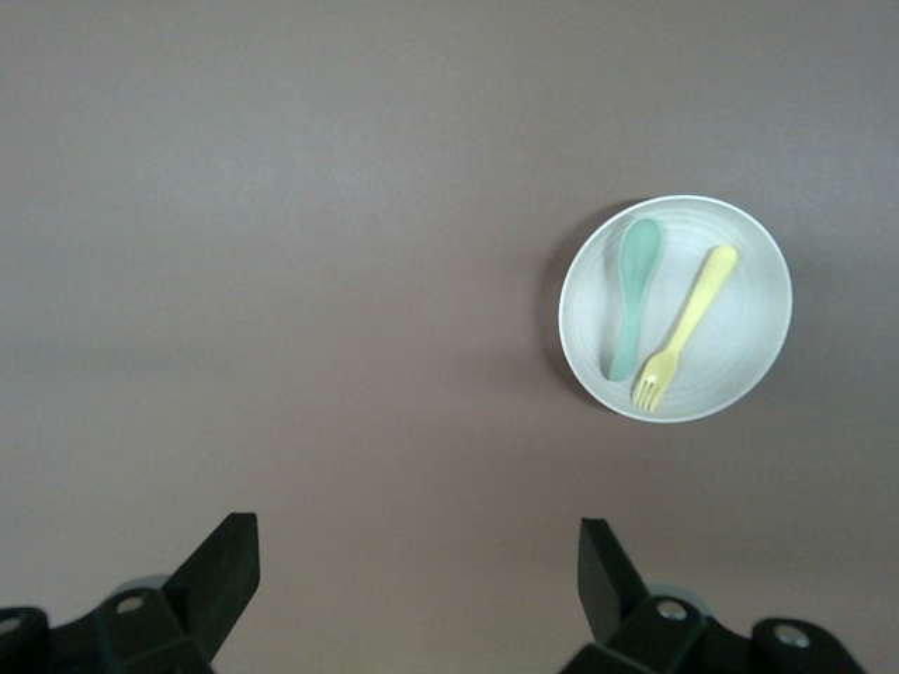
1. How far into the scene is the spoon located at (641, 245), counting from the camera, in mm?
467
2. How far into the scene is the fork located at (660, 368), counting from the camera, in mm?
497
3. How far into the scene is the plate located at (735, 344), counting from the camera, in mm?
495
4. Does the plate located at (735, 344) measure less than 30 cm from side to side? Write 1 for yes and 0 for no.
1
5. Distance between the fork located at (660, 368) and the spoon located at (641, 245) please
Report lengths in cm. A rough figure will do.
12
